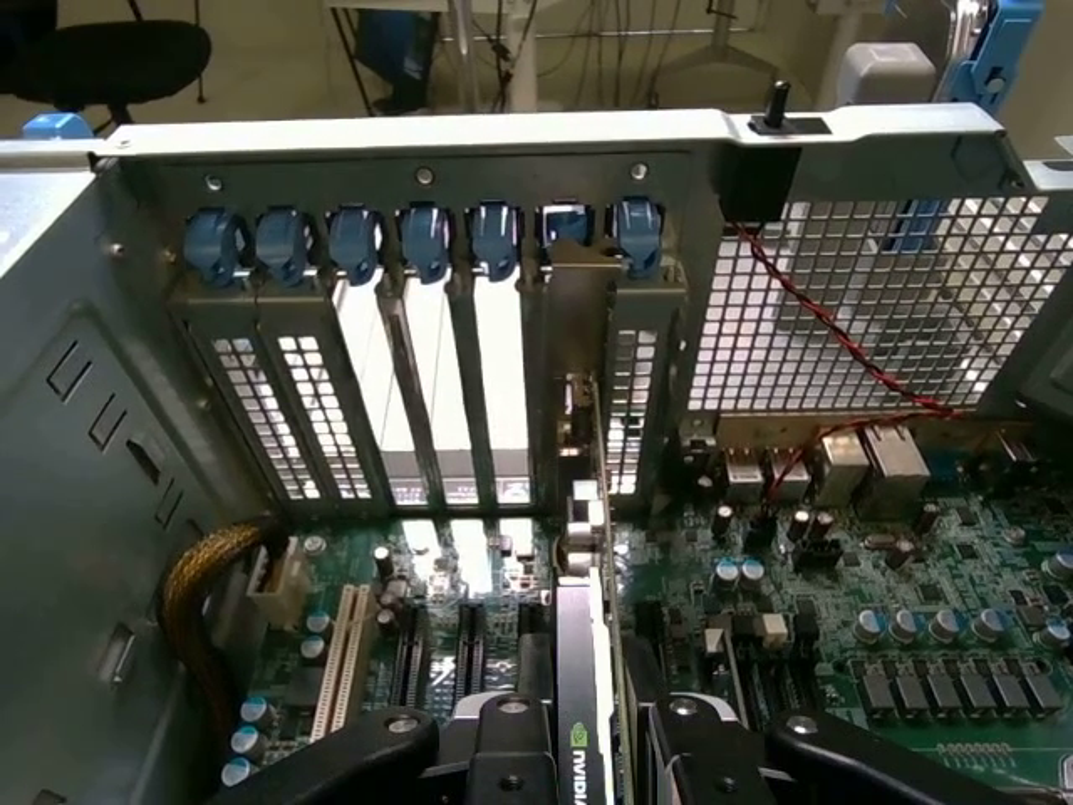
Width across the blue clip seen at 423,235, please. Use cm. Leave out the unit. 1.3
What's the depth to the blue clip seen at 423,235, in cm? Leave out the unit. 18.3
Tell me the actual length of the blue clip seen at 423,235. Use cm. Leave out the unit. 2.2
